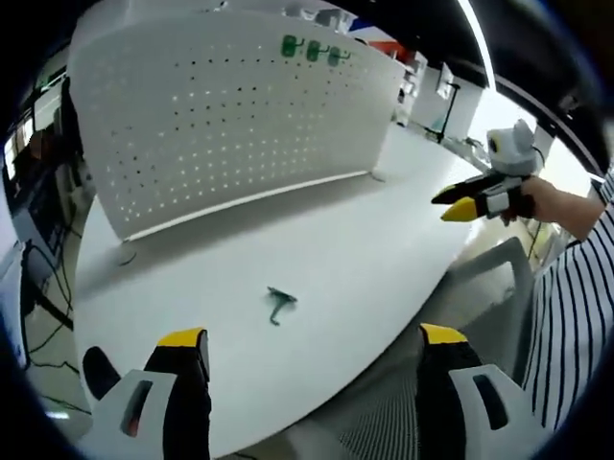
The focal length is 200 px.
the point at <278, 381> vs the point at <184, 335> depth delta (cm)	11.0
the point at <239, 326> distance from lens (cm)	23.3
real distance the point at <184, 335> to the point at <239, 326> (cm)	16.8
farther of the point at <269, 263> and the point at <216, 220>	point at <216, 220>
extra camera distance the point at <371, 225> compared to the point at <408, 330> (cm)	16.4
